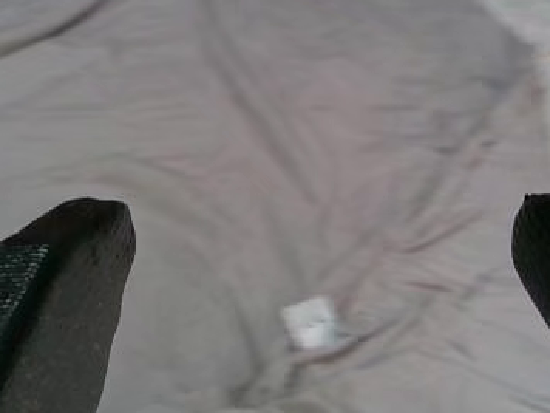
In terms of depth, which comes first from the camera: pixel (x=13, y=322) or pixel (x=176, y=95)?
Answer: pixel (x=13, y=322)
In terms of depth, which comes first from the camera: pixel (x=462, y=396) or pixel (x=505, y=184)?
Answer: pixel (x=462, y=396)
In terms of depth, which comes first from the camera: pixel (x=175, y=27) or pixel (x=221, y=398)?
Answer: pixel (x=221, y=398)
